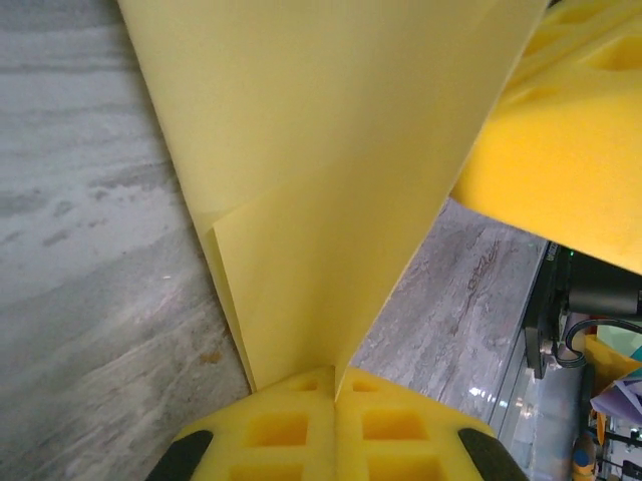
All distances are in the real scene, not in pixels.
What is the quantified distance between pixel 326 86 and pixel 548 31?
1.79 inches

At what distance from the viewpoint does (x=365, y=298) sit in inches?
3.26

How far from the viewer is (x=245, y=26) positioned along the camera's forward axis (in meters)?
0.07

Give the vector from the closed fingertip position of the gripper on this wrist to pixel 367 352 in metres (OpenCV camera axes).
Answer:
(0.011, -0.001, 0.027)

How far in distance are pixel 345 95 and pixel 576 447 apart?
0.75 m

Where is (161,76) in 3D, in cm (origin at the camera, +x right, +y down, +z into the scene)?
(-2.5, -2.5, 6.0)

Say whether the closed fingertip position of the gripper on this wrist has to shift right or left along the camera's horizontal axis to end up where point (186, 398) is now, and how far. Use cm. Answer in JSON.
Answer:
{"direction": "left", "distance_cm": 2.7}

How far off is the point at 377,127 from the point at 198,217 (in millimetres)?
38

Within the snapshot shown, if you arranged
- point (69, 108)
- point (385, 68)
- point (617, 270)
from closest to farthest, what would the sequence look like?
point (69, 108) → point (385, 68) → point (617, 270)

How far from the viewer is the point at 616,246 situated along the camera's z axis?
0.205 feet

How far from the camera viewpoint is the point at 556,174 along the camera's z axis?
0.06 meters

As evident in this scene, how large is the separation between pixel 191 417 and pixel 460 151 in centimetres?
6.8

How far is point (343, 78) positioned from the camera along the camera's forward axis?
7.5cm

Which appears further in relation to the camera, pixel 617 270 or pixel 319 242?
pixel 617 270

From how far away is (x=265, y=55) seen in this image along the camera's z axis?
68mm

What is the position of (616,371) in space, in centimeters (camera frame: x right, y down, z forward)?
(48.1, 21.6, 64.5)

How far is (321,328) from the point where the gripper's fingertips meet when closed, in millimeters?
17

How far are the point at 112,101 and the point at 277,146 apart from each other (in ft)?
0.09

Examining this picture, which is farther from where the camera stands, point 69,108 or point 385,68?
point 385,68

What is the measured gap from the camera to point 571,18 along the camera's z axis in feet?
0.26

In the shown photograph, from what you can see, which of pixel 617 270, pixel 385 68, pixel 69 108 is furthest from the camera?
pixel 617 270

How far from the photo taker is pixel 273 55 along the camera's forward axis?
0.226ft

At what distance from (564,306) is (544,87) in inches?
13.53

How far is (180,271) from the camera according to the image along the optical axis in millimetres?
68

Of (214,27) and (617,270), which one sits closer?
(214,27)

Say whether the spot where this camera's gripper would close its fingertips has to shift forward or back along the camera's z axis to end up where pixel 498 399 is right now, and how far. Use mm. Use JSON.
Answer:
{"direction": "forward", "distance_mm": 154}

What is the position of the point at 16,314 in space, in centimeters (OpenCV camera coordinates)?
(-4.0, 0.9, 5.0)
